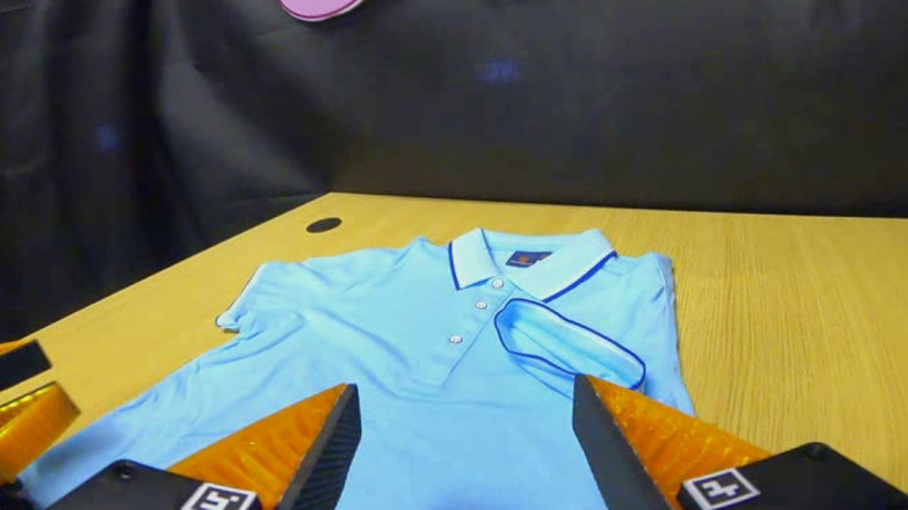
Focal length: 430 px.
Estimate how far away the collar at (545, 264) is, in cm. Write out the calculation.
Real span ≈ 14.9 cm
Endpoints: (451, 263), (601, 265)
Apparent span = √((601 − 451)² + (265 − 263)²) = 150 px
Depth = focal length × real span ÷ apparent span = 430 × 14.9 ÷ 150 = 42.7 cm
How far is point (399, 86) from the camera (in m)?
0.59
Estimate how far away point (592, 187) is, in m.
0.55
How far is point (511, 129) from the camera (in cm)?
55.9
